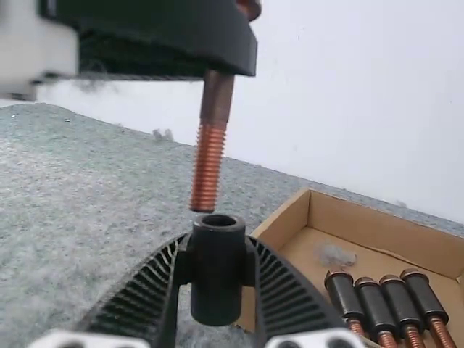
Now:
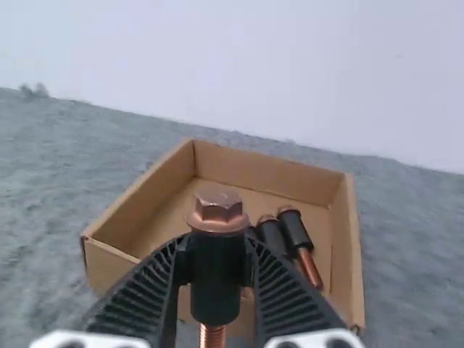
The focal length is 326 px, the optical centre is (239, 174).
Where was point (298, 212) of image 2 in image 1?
[425, 276]
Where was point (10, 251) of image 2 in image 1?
hidden
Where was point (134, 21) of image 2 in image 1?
[259, 82]
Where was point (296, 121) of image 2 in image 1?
[411, 184]
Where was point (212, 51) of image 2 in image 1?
[328, 110]
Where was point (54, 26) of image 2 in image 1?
[191, 83]
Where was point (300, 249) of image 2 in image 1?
[433, 319]
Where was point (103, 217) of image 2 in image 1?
hidden
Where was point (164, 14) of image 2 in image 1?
[288, 76]
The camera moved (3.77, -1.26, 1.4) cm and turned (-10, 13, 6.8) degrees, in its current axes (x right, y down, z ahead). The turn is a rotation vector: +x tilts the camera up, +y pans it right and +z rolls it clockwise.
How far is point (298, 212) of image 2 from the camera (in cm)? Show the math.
In image 1: (425, 276)
Lens distortion: small
With the camera's turn undone = (425, 276) rotated by (10, -13, -6.8) degrees = (339, 194)
Parallax in x = 339 - 298 = 41 px
Pixels from centre = 339 - 239 = 100 px
Depth = (focal length × move right - pixels from centre × move ahead) / parallax = (326 × 3.77 - 100 × 1.4) / 41 = (1229.02 - 140) / 41 = 1089.02 / 41 = 26.6 cm
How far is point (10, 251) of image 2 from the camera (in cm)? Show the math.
In image 1: hidden, so can't triangulate
Depth ≈ 21.8 cm
